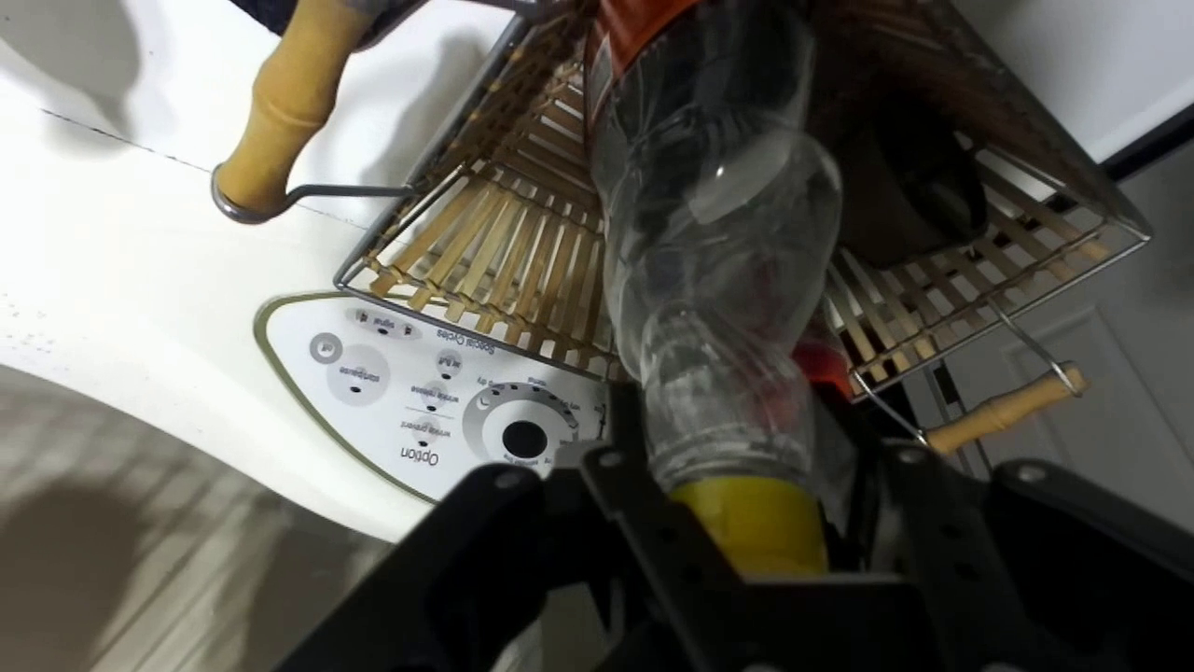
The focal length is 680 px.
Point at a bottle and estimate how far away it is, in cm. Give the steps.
Position in the image: (715, 178)
Opposite edges: (605, 290), (823, 284)
Span in the image = √((823 - 605)² + (290 - 284)²) = 218 px
True span ≈ 6.1 cm
Depth = focal length × true span / span in the image = 680 × 6.1 / 218 = 19.0 cm
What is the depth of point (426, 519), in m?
0.107
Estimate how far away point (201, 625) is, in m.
0.581
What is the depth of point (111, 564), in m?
0.568
